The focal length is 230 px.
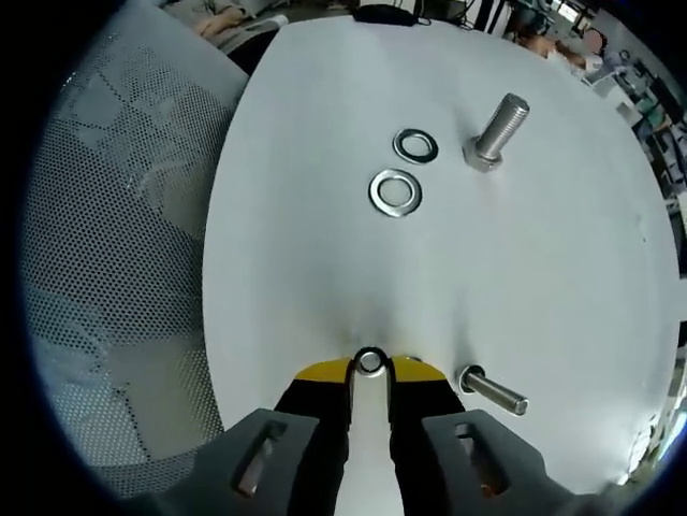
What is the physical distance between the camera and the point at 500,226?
0.479 ft

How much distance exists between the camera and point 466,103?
17.5 cm

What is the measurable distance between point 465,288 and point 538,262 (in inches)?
2.91

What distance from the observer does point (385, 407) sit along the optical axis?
0.399ft

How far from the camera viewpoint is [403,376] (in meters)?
0.087

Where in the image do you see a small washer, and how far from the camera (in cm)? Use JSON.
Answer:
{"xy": [370, 362], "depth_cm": 12.2}

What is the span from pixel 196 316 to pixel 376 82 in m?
0.279

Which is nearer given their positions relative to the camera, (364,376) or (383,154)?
(364,376)

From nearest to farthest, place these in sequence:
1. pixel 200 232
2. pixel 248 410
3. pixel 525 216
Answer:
pixel 248 410 < pixel 525 216 < pixel 200 232

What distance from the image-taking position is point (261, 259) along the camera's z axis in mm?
143

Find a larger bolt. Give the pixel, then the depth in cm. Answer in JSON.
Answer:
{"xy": [498, 131], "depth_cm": 11.8}

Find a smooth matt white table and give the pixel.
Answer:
[558,269]

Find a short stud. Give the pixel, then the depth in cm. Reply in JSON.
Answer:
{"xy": [493, 390], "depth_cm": 8.7}

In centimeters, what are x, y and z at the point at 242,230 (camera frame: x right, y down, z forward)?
(-8.5, -2.0, 14.7)

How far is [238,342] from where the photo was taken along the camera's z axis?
131mm

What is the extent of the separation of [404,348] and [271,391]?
9.2 centimetres

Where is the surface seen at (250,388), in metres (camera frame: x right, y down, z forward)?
(-0.075, 0.089, 0.124)

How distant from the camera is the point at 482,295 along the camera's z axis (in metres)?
0.136

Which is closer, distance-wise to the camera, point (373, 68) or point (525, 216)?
point (525, 216)

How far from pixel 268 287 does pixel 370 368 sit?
0.266ft

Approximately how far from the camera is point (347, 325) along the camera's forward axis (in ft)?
0.438
